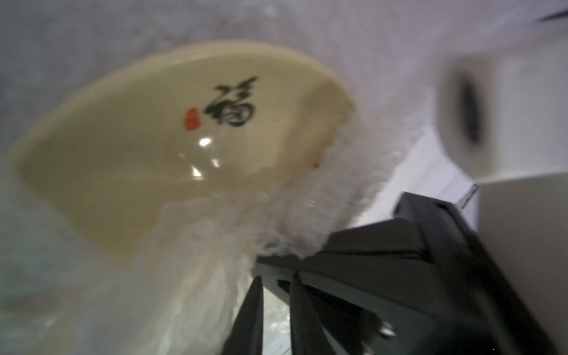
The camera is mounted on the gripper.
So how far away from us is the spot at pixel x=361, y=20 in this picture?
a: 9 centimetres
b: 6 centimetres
a
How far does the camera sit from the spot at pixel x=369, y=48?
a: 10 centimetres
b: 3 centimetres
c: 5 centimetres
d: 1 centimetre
a
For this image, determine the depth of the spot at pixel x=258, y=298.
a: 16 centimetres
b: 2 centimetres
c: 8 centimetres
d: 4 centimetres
c
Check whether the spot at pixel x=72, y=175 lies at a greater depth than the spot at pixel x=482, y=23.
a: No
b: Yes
a
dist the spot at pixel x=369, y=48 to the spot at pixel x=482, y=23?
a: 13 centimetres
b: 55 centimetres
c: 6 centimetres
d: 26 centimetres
a
